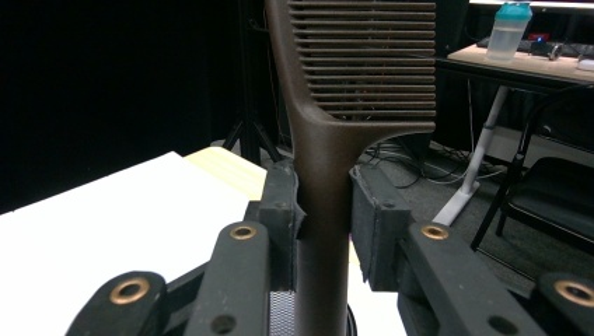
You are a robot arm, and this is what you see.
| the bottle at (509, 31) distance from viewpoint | 86 centimeters |
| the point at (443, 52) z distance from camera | 127 centimeters |
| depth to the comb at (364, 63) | 8 centimeters |
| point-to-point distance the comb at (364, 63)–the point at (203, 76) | 116 centimeters |
